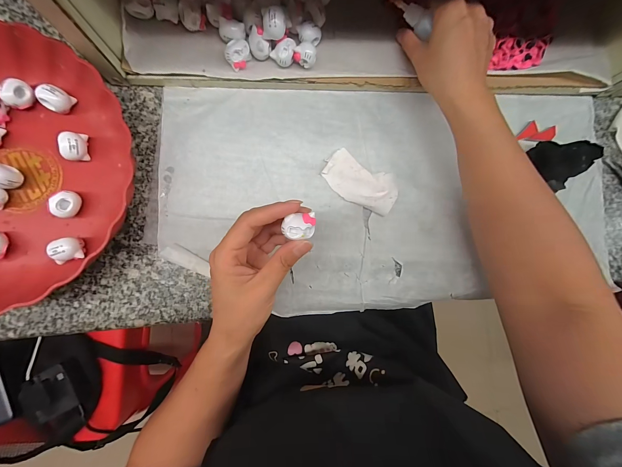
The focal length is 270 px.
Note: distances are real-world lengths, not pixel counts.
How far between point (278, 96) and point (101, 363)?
1.861ft

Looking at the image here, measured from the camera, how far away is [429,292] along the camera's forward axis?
29.6 centimetres

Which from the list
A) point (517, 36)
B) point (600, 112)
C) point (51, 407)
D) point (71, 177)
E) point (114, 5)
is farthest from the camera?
point (51, 407)

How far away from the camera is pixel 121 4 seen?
9.66 inches

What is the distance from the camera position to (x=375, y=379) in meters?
0.226

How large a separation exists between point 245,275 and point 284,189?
117 millimetres

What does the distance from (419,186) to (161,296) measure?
0.975 ft

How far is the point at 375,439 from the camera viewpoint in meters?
0.181

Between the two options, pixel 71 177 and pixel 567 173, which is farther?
pixel 567 173

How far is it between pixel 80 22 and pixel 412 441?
38.4 centimetres

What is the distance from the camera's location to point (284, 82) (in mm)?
282

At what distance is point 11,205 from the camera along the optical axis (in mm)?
255

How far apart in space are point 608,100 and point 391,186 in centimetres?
31.8

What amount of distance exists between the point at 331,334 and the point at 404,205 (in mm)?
171

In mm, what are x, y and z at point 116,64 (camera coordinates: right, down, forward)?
(-181, -157, 247)

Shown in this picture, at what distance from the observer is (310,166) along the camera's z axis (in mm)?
287

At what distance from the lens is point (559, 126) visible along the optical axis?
0.324 meters

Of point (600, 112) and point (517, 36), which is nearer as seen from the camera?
point (517, 36)

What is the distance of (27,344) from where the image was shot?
458 mm

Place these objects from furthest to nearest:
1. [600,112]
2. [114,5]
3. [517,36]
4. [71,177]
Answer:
1. [600,112]
2. [517,36]
3. [71,177]
4. [114,5]

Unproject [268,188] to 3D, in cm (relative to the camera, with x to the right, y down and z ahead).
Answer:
(-4.5, -4.7, 28.1)

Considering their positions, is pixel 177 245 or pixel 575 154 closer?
pixel 177 245

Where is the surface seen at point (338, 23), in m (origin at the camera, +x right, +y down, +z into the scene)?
(0.031, -0.230, 0.290)
